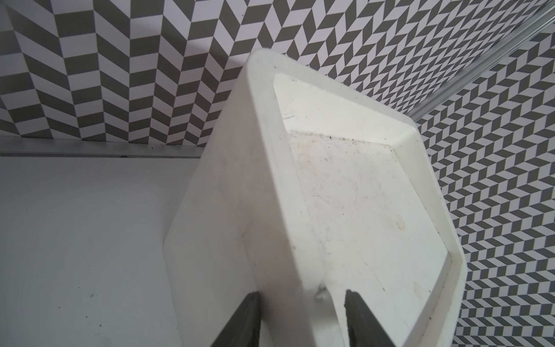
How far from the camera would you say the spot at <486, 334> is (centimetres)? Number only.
49.9

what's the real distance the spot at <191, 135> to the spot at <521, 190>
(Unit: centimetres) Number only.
80.7

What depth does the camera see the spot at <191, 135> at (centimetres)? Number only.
38.2

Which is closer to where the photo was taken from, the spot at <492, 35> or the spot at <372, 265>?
spot at <372, 265>

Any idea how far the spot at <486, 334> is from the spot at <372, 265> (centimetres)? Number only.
75.2

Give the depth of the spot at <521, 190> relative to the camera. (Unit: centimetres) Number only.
45.2

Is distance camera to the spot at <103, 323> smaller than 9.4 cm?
no

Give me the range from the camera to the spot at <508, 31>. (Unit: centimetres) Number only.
45.8

